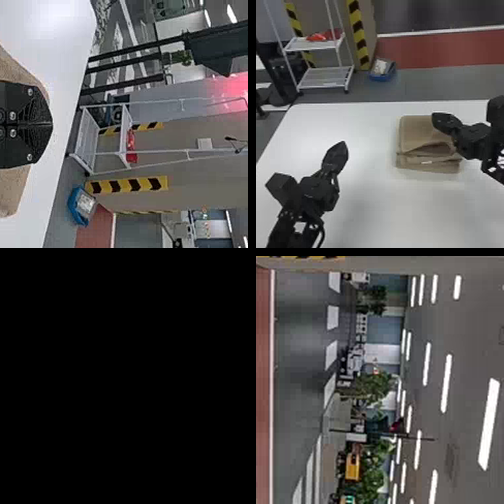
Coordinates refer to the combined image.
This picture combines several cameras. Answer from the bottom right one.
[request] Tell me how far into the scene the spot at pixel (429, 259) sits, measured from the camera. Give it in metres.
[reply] 1.992 metres
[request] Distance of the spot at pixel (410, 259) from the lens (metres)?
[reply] 2.000 metres
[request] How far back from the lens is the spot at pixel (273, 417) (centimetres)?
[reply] 341.9 centimetres
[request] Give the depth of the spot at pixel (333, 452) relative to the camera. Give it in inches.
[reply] 339.9 inches
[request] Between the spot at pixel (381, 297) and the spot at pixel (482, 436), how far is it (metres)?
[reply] 7.937 metres
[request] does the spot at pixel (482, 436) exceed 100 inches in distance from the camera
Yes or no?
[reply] yes
